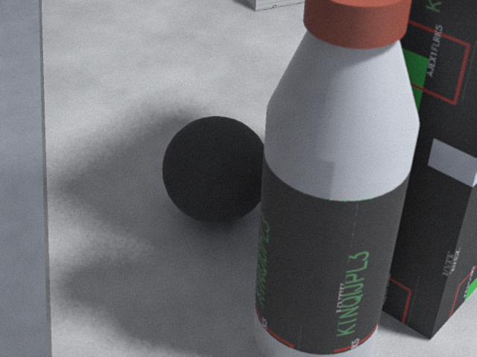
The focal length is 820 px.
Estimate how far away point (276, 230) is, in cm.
27.1
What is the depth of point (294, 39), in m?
0.502
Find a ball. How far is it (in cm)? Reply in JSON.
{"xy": [214, 169], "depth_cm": 33.9}
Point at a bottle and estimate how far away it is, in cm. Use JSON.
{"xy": [334, 181], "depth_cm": 24.5}
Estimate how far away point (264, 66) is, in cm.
47.6
